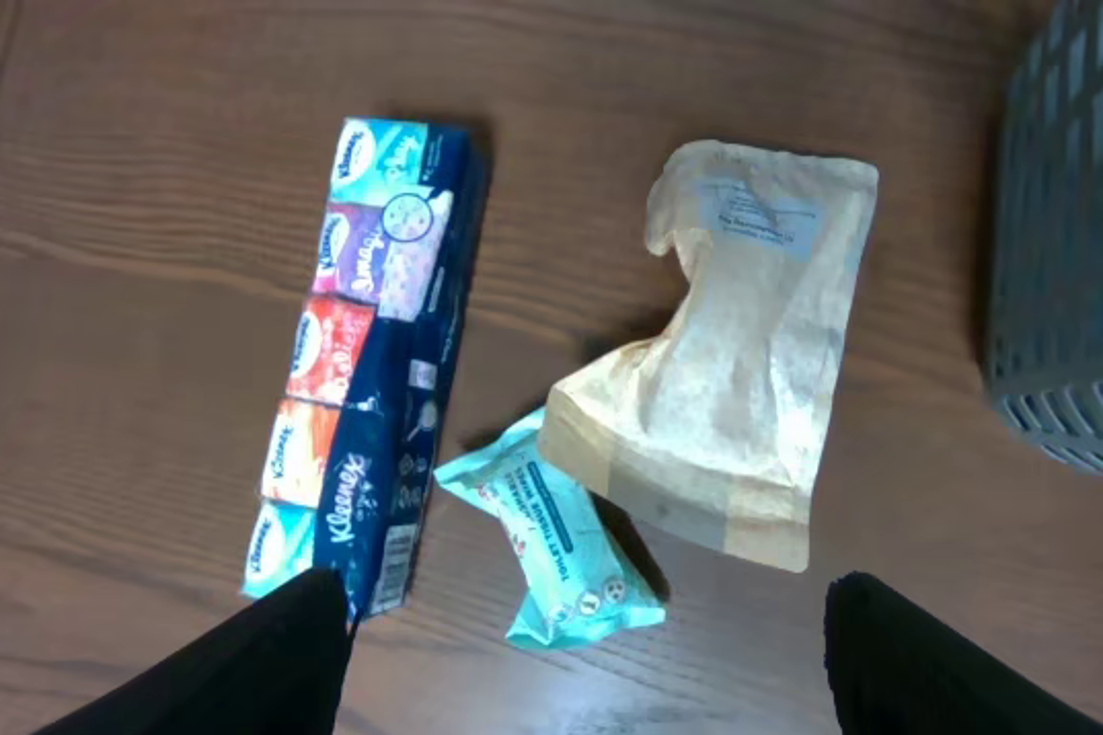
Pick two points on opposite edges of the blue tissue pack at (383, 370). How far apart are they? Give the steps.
Real span: about 8.6 cm
Edges: (293, 352), (450, 384)
Apparent span = sqrt((450 - 293)^2 + (384 - 352)^2) = 160 px
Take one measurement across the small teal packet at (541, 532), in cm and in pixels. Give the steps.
Real span: about 11.6 cm
Edges: (489, 444), (603, 637)
Apparent span = sqrt((603 - 489)^2 + (637 - 444)^2) = 224 px
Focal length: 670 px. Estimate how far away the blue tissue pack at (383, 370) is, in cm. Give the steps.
Distance from the camera = focal length * real span / apparent span = 670 * 8.6 / 160 = 36.0 cm
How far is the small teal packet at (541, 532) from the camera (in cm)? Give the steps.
Distance from the camera = focal length * real span / apparent span = 670 * 11.6 / 224 = 34.7 cm
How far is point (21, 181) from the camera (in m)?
0.467
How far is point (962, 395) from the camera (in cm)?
36.0
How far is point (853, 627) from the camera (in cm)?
8.7
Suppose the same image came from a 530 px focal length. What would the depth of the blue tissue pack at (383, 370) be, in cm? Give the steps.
Distance from the camera = focal length * real span / apparent span = 530 * 8.6 / 160 = 28.5 cm
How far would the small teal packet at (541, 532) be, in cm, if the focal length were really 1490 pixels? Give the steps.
Distance from the camera = focal length * real span / apparent span = 1490 * 11.6 / 224 = 77.2 cm
